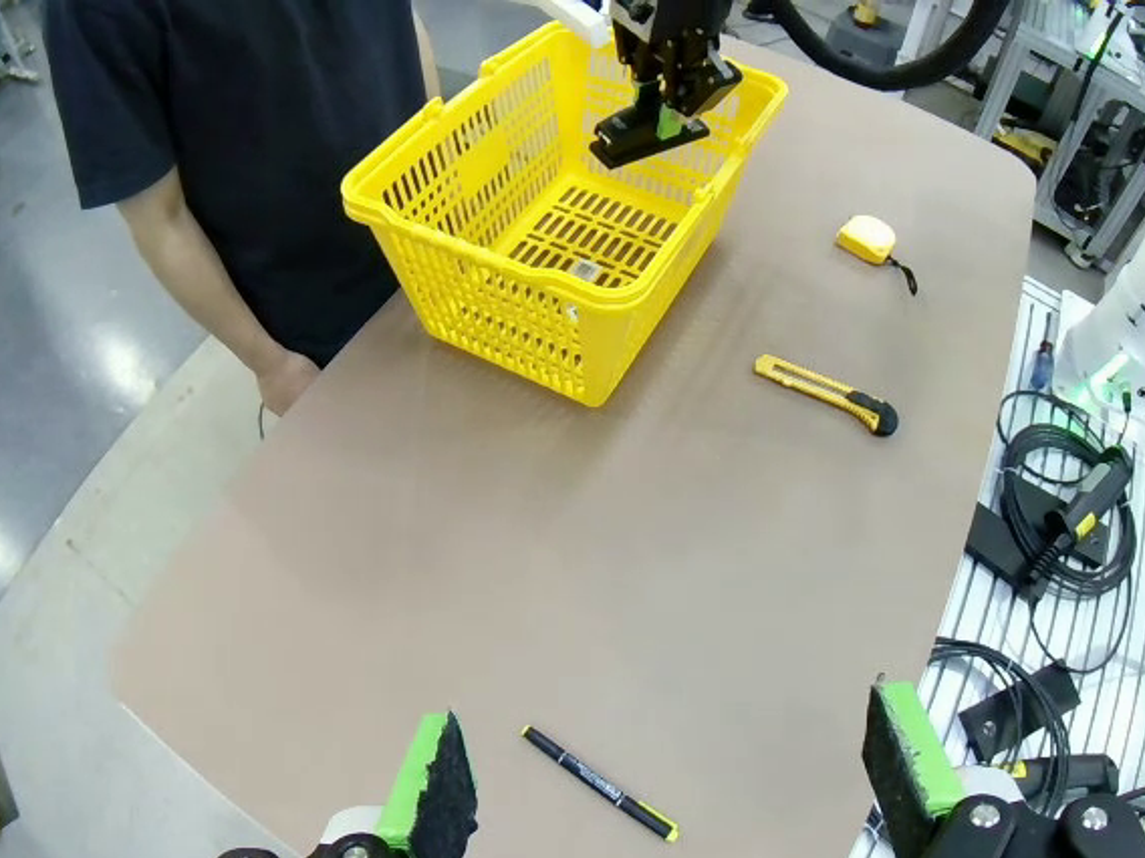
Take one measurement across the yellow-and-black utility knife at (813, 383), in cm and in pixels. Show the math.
Physical size ≈ 14.2 cm
Endpoints: (762, 357), (896, 426)
Size in pixels = √((896 − 762)² + (426 − 357)²) = 151 px
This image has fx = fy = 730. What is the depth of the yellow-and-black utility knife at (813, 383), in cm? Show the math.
Distance = focal length × physical size / size in pixels = 730 × 14.2 / 151 = 68.6 cm
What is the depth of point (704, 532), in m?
0.59
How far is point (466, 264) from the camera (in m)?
0.50
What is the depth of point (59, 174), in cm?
216.3
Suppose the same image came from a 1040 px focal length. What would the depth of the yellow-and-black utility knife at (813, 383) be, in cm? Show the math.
Distance = focal length × physical size / size in pixels = 1040 × 14.2 / 151 = 97.8 cm
